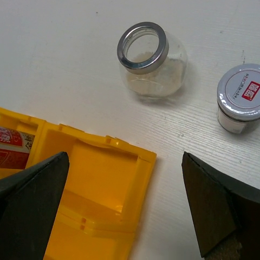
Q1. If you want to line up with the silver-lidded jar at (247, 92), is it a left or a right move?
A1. right

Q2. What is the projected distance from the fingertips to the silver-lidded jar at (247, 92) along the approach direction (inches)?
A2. 3.8

